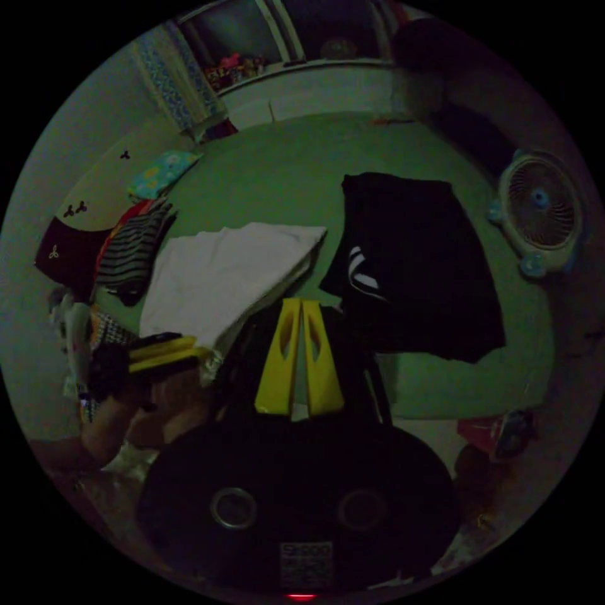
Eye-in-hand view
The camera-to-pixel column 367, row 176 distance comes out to three hundred eleven millimetres.
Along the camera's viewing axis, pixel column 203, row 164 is eight hundred sixty-eight millimetres out.
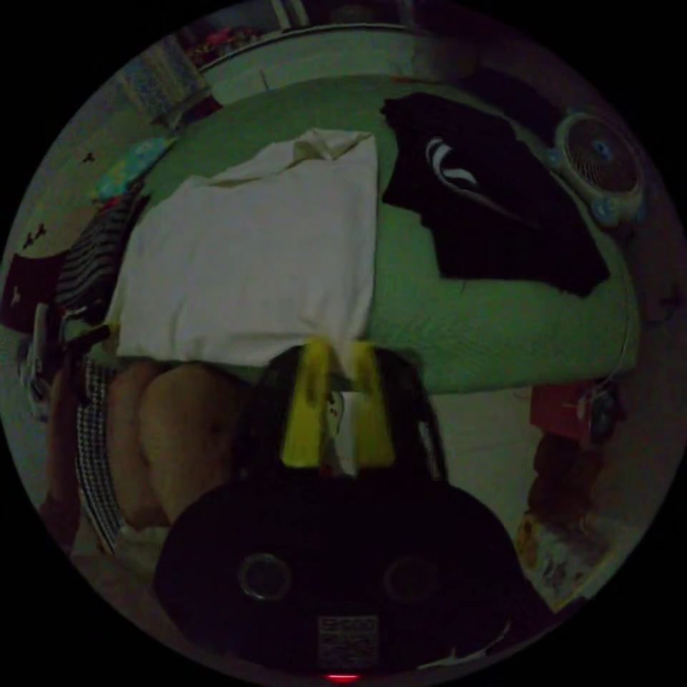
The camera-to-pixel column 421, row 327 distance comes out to two hundred ten millimetres.
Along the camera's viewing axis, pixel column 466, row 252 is one hundred eighty-six millimetres out.
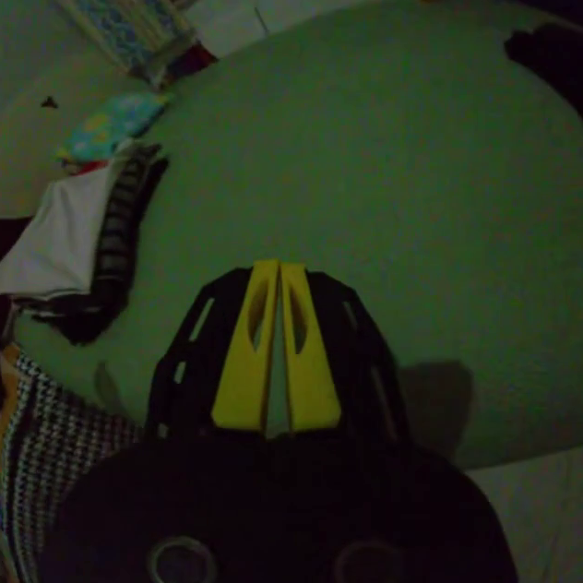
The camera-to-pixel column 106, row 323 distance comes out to three hundred seventy-four millimetres.
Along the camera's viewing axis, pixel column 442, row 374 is one hundred sixty-eight millimetres out.
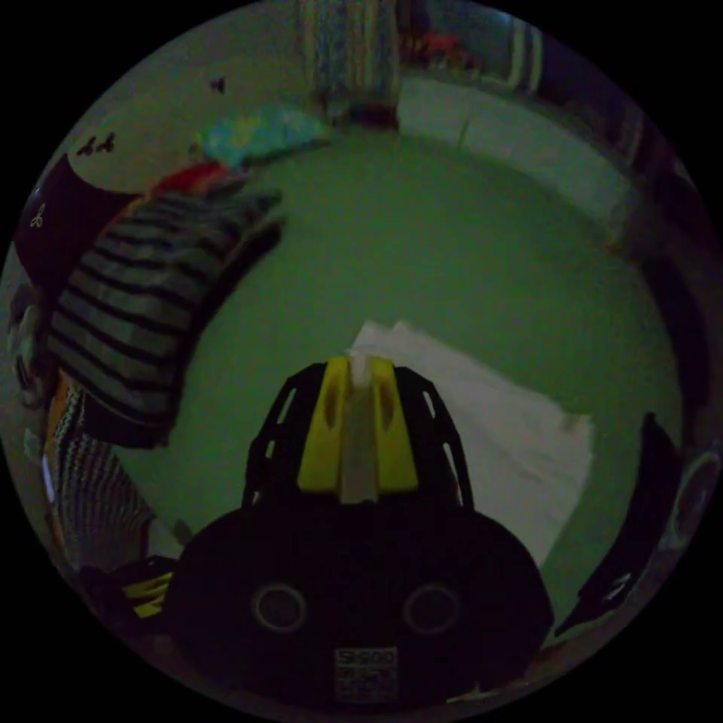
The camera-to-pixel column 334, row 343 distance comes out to two hundred twenty-six millimetres.
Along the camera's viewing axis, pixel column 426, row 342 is two hundred twenty-three millimetres out.
